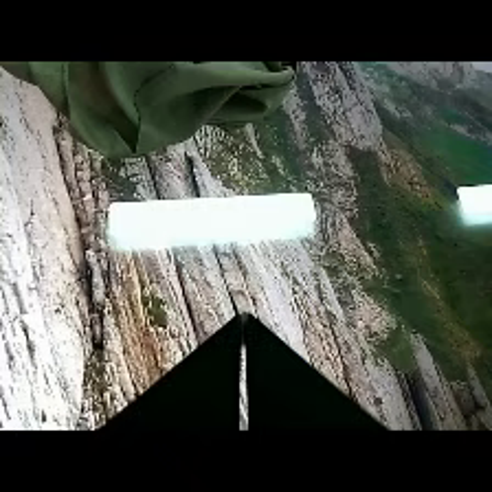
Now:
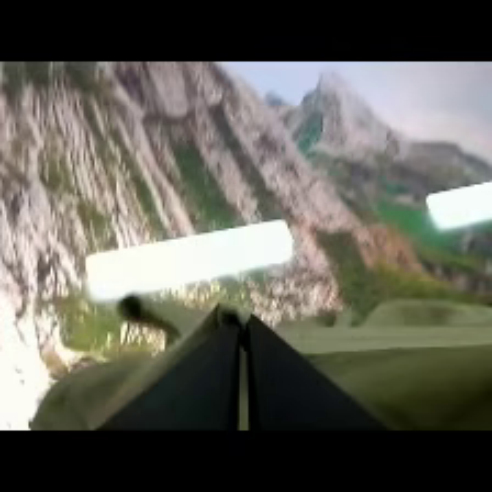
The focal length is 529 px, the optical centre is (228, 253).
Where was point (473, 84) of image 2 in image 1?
out of view
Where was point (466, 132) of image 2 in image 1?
out of view
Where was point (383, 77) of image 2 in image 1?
out of view
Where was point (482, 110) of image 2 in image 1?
out of view
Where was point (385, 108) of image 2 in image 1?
out of view
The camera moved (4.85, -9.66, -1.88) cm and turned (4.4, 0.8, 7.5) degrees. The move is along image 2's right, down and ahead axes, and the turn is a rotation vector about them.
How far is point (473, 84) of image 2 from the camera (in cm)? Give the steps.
In image 1: out of view, so can't triangulate
Estimated depth: about 81.1 cm
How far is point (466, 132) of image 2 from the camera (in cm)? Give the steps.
In image 1: out of view, so can't triangulate
Estimated depth: about 75.6 cm
